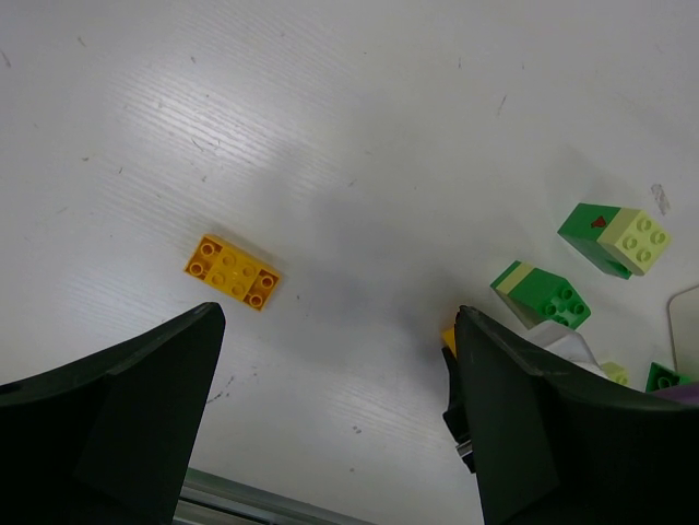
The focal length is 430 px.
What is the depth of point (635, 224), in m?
0.30
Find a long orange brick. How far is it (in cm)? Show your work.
Location: (232, 273)
Edges: (195, 250), (272, 292)
Size in the image = √((272 - 195)² + (292 - 250)²) = 88 px
Real size ≈ 6.2 cm
Distance from the camera = focal length · real size / size in the image = 430 · 6.2 / 88 = 30.3 cm
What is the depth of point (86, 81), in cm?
28.7
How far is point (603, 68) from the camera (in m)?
0.34
